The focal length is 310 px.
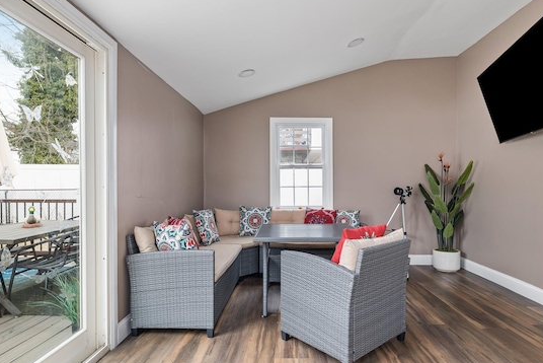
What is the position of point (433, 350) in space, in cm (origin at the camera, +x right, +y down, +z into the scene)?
(114, 119, 210)

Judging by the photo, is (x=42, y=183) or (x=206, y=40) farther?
(x=206, y=40)

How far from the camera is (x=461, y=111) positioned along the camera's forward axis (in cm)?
435

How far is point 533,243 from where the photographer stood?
3.06 metres

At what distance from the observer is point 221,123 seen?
4.75m

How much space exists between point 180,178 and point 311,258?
2.15 m

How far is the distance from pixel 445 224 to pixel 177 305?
3760mm

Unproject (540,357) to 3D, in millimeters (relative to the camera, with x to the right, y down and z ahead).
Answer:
(1809, 1182, 1969)

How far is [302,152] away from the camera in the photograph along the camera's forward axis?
470 centimetres

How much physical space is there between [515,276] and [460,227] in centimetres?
107

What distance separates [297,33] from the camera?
9.56ft

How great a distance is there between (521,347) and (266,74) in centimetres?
350

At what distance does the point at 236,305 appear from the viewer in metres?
3.02

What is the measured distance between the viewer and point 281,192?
4735 millimetres

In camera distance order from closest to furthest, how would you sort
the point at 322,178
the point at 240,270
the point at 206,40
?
the point at 206,40 → the point at 240,270 → the point at 322,178

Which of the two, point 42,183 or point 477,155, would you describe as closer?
point 42,183

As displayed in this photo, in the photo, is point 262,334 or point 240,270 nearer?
point 262,334

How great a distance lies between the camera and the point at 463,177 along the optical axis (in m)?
3.91

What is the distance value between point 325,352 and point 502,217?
2.92 m

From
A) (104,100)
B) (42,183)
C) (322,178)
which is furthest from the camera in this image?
(322,178)

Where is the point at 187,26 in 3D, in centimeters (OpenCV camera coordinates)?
(-62, -115, 237)

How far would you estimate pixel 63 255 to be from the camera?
1972 millimetres

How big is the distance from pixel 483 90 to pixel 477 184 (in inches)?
49.1
